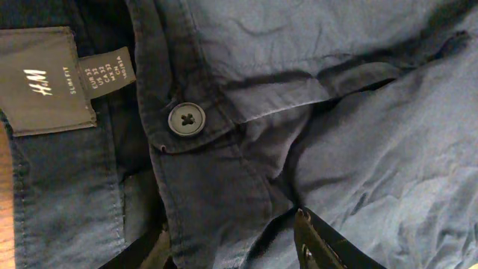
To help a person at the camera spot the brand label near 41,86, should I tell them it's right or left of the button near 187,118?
left

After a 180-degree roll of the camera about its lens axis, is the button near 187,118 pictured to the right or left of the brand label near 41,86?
left

